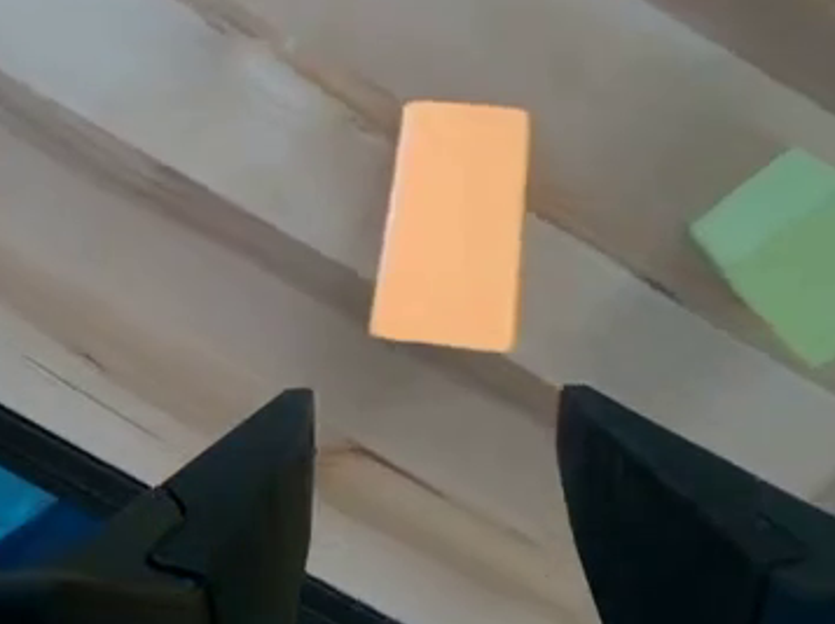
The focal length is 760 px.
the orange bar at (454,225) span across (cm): 2.8
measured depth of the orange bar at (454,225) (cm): 15.2
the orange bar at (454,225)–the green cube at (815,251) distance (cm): 7.0
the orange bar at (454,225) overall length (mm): 52
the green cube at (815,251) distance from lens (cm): 14.6
